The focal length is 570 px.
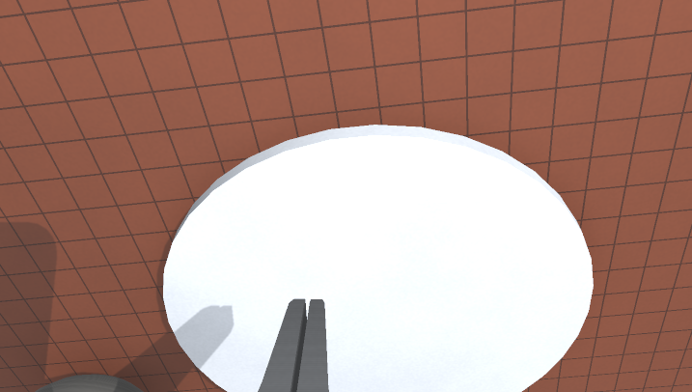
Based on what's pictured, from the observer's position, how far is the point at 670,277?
0.135m

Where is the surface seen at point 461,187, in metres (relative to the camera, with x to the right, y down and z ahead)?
(0.024, -0.002, 0.115)

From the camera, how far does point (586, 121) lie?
0.110m

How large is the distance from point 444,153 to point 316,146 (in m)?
0.025

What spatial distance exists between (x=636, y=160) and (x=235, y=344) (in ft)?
0.342

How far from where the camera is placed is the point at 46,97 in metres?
0.110

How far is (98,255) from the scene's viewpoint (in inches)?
5.28

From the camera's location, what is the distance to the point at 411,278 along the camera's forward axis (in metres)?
0.131

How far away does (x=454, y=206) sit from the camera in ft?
0.388

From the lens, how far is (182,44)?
103mm

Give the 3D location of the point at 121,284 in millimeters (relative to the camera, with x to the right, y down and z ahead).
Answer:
(-54, 21, 140)

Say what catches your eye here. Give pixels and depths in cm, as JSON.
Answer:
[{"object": "coaster", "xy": [392, 266], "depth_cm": 12.9}]

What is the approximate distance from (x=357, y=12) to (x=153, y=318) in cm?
9.5

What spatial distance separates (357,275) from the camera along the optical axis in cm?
13.1
